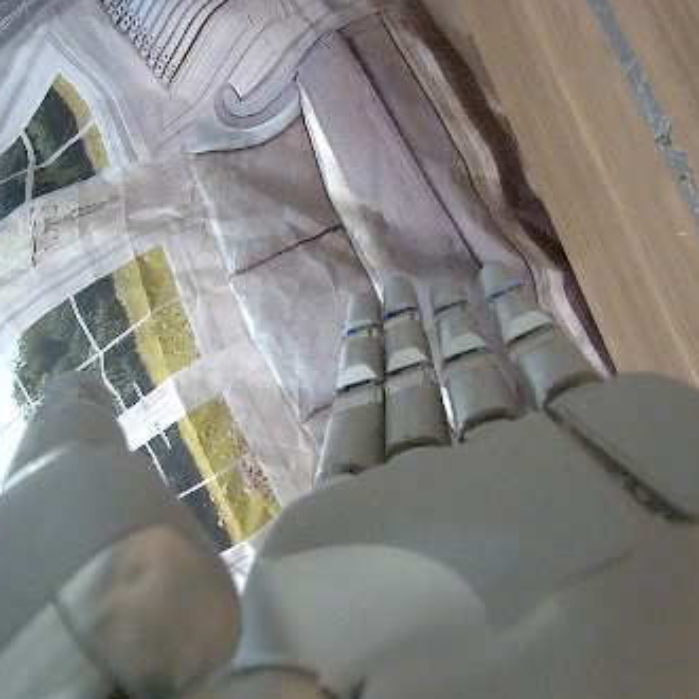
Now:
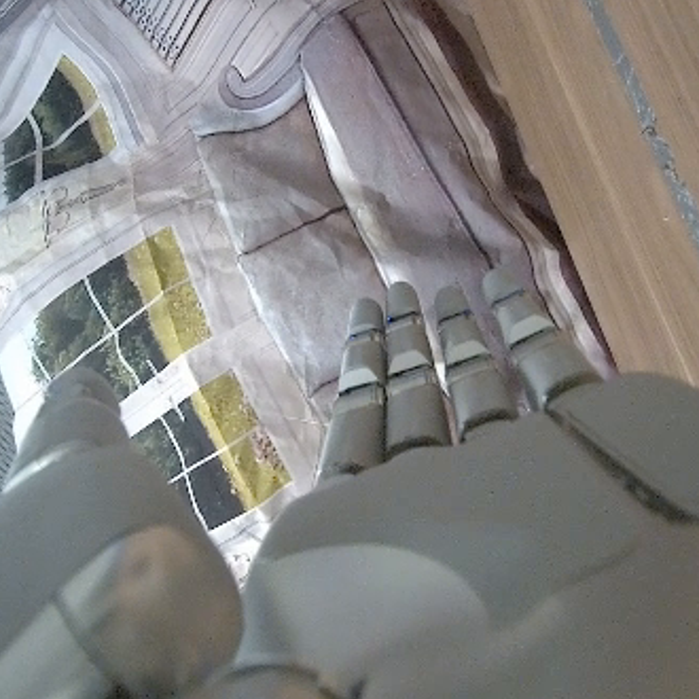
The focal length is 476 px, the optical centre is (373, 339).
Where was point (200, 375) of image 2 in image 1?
[187, 400]
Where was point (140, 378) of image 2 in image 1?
[125, 401]
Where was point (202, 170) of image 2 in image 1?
[195, 188]
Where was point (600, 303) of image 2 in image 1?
[608, 327]
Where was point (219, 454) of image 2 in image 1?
[206, 483]
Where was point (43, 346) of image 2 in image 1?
[26, 368]
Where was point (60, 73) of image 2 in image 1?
[55, 91]
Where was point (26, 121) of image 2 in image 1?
[19, 140]
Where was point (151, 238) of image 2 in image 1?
[140, 256]
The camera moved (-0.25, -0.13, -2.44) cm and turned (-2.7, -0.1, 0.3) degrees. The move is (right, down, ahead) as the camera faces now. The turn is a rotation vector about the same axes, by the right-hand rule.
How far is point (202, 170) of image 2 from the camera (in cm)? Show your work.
In image 1: (195, 188)
Lens distortion: small, but non-square pixels can throw off triangulation
Depth by eye ~ 61.7 cm
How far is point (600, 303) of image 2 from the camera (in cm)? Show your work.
In image 1: (608, 327)
Lens distortion: small
Corrected for the turn = (608, 327) rotated by (2.7, 0.1, -0.3) degrees = (609, 303)
Parallax in x = 609 - 600 = 9 px, too small to triangulate
Depth by eye ~ 50.1 cm
